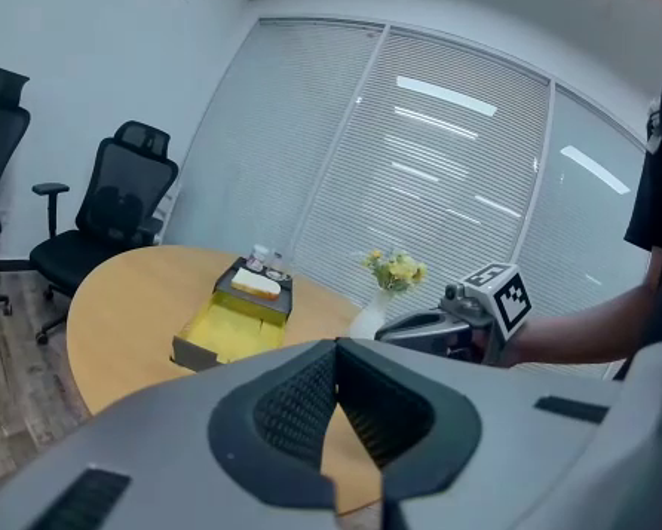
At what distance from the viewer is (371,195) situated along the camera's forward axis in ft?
3.618

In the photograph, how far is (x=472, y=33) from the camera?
789mm

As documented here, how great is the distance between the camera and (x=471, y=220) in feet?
3.253

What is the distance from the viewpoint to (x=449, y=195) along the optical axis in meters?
1.004

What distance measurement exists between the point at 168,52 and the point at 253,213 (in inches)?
52.72

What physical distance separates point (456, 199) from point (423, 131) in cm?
39.9

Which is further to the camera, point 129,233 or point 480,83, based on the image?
point 129,233

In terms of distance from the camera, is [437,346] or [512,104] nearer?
[437,346]

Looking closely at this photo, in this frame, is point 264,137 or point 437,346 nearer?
point 437,346

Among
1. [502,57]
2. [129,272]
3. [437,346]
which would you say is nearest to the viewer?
[437,346]

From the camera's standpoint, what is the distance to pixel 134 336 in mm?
334

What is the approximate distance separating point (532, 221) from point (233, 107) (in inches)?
77.27

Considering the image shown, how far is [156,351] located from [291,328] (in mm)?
362

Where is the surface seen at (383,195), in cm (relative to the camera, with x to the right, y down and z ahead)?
(27.2, -35.2, 108.7)

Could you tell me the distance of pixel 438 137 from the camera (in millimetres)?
973

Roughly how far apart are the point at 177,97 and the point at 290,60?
34.07 inches

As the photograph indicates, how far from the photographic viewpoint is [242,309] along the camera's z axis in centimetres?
56.9

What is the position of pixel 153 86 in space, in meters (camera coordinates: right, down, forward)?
(-1.234, -1.157, 0.977)

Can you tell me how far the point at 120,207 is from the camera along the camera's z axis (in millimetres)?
966

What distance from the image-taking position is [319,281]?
123.2 cm

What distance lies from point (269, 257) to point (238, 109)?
4.071 feet

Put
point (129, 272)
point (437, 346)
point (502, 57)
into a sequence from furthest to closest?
point (502, 57) → point (129, 272) → point (437, 346)

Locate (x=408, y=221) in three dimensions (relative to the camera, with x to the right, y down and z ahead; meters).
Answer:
(0.392, -0.208, 1.073)
